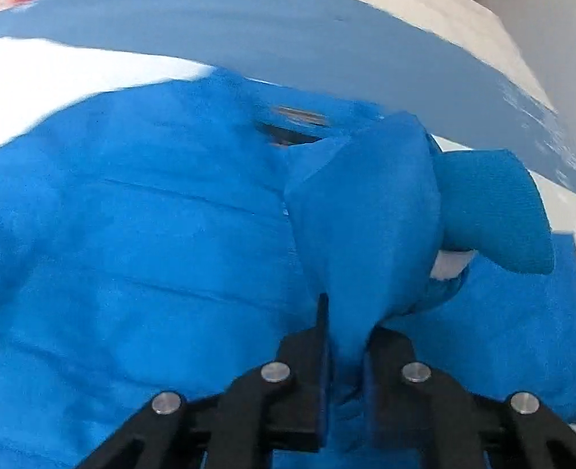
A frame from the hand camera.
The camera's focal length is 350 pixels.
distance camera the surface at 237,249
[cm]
22.9

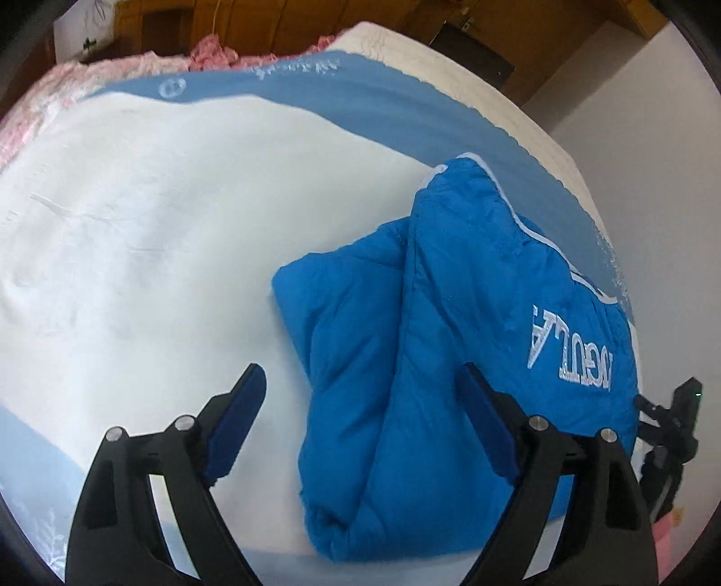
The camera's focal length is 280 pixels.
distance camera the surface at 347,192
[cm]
20.7

